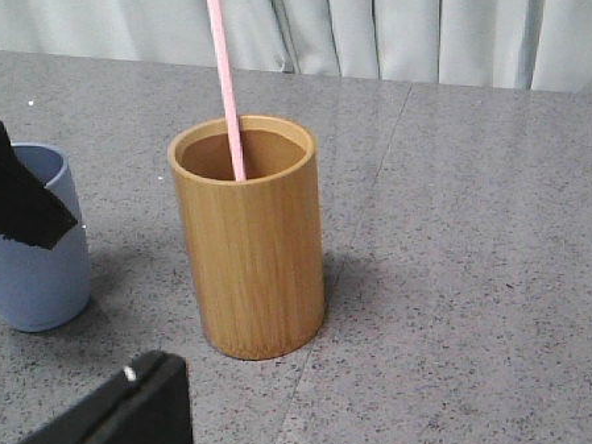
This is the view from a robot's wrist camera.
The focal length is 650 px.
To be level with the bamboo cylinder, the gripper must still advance 22.6 centimeters.
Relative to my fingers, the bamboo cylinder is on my left.
